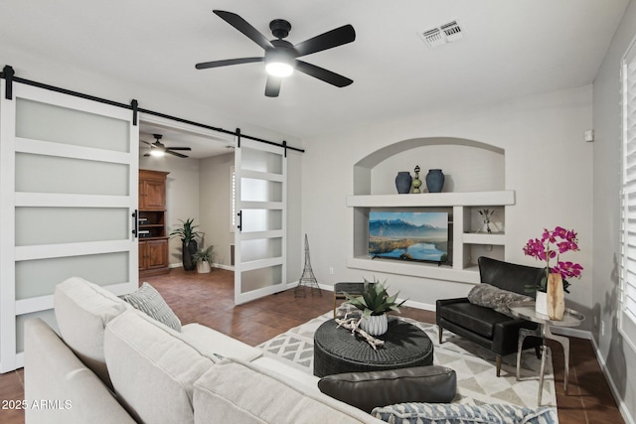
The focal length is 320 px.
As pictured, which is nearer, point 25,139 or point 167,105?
point 25,139

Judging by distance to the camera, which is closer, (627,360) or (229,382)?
(229,382)

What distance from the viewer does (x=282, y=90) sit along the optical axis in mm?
3584

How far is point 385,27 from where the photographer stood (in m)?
2.33

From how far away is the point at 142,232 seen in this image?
602cm

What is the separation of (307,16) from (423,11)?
0.79 metres

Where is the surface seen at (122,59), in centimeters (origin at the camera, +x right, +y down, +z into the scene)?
(-175, -137, 283)

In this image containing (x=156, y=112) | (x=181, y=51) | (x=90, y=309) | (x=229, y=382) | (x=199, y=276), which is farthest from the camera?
(x=199, y=276)

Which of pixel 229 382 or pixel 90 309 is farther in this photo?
pixel 90 309

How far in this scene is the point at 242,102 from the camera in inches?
155

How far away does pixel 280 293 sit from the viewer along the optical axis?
514 centimetres

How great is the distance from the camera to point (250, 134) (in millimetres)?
4781

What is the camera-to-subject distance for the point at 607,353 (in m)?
2.58

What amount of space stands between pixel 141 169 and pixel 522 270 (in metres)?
7.02

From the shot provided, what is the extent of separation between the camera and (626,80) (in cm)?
209

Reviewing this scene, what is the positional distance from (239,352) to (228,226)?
571 cm

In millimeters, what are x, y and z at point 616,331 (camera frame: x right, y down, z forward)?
(2222, 887, 2348)

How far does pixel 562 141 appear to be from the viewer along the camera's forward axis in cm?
344

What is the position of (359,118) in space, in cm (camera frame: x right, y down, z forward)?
(60, -135, 455)

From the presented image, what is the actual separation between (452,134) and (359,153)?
4.59 feet

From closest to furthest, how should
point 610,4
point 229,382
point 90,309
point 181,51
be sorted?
point 229,382 → point 90,309 → point 610,4 → point 181,51

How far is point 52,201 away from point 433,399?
11.1 ft

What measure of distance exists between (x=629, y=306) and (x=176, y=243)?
25.3 feet
